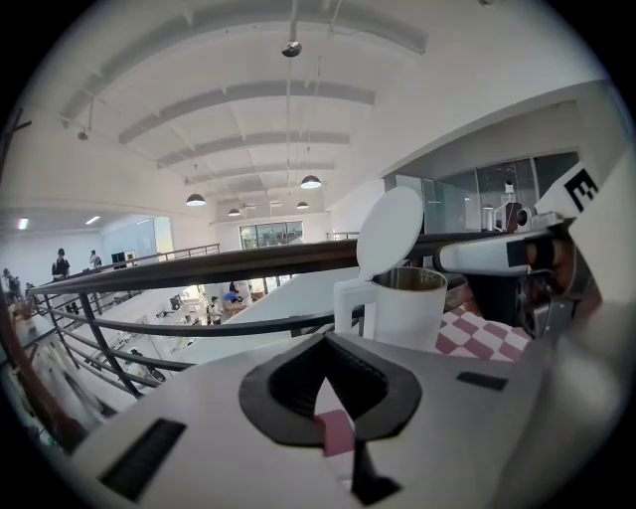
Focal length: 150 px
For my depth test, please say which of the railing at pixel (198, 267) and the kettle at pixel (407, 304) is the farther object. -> railing
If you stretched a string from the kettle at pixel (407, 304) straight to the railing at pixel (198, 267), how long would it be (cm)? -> 46.8
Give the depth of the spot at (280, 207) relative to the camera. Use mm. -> 6032
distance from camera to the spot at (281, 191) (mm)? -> 5921
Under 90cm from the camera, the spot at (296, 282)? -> no
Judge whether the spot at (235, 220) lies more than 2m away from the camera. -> yes
